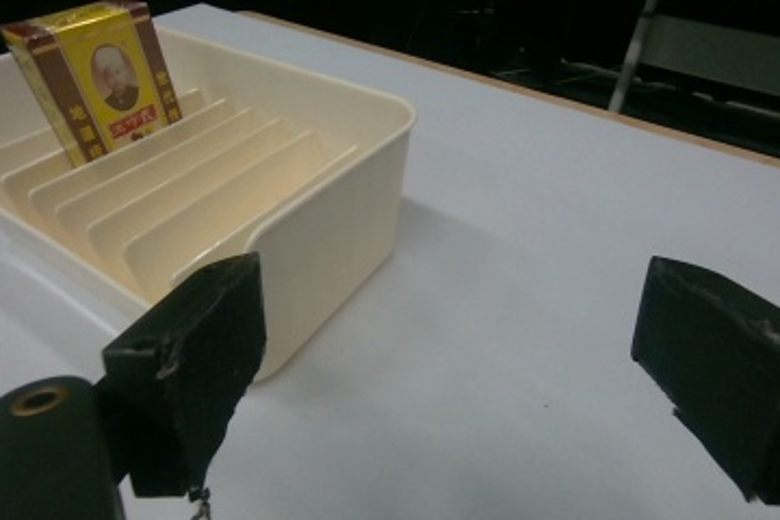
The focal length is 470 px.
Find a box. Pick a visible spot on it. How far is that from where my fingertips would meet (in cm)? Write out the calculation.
Where the fingertips would meet: pixel (439, 287), depth ≈ 11.2 cm
Box: pixel (85, 48), depth ≈ 21.5 cm
Ahead = object depth - fingertip depth = 21.5 - 11.2 = 10.3 cm
Right of the fingertips ≈ -15.4 cm
Down from the fingertips ≈ -10.4 cm
Total distance = sqrt(ahead^2 + right^2 + down^2) = sqrt(10.3^2 + (-15.4)^2 + (-10.4)^2) = 21.2 cm
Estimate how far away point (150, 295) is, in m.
0.21
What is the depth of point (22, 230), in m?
0.23
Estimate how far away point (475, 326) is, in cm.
25.0
